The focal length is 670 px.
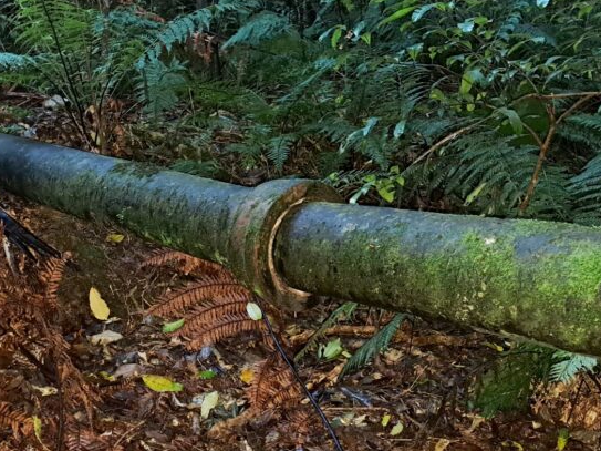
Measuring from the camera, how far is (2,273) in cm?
300

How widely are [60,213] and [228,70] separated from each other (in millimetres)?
2300

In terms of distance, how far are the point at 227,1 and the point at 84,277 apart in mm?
2021

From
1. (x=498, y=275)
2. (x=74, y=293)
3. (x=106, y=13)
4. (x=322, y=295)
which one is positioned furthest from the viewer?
(x=106, y=13)

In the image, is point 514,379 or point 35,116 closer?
point 514,379

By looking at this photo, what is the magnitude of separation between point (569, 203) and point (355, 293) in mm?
1369

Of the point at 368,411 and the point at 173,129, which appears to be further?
the point at 173,129

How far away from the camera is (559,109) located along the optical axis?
12.0ft

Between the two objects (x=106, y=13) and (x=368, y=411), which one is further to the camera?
(x=106, y=13)

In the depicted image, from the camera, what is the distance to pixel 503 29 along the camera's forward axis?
3.91 meters

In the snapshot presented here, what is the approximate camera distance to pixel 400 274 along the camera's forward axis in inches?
73.3

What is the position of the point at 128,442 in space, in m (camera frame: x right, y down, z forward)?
(-0.70, 0.89, 2.77)

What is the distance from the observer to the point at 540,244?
161 cm

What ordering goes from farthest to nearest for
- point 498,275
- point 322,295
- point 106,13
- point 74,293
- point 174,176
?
point 106,13, point 74,293, point 174,176, point 322,295, point 498,275

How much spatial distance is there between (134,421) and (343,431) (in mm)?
905

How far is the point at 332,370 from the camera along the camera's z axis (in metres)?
3.26

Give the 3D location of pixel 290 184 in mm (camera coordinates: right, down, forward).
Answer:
(-33, -139, 2261)

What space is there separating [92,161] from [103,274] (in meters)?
0.63

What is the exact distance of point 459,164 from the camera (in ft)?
10.5

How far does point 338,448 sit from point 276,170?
5.61ft

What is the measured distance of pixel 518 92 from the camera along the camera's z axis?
3.61 metres

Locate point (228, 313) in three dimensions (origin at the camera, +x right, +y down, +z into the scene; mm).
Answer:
(-347, 422, 3240)

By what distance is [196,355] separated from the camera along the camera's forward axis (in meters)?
3.30
